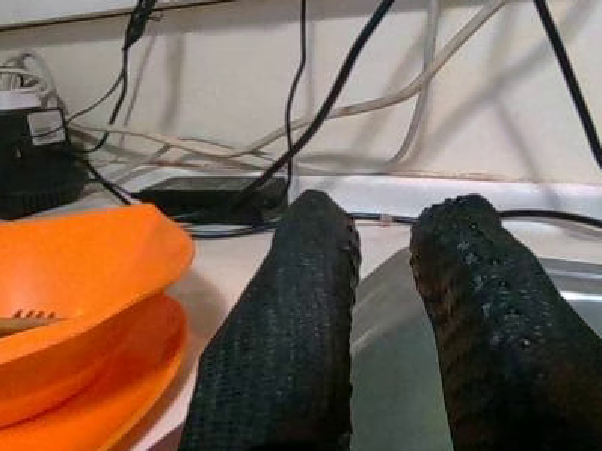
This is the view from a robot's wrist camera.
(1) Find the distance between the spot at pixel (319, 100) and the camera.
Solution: About 53.2 centimetres
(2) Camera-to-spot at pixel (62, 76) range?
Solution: About 72.7 centimetres
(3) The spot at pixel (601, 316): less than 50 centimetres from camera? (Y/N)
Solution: Y
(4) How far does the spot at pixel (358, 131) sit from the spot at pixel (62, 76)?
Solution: About 40.0 centimetres
